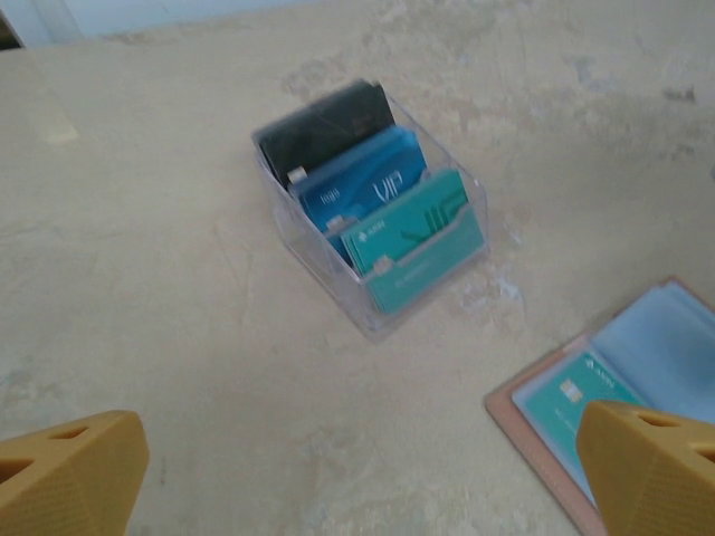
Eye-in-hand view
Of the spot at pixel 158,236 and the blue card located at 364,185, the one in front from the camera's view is the blue card located at 364,185.
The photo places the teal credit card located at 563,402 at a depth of 0.23 m.
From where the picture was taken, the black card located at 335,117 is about 0.27 m away.
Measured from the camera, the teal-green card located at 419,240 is 0.26 m away.
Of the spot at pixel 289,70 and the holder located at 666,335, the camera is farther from the spot at pixel 289,70.
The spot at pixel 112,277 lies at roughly 0.29 m from the camera.
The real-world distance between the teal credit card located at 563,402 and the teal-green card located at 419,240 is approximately 0.12 m.
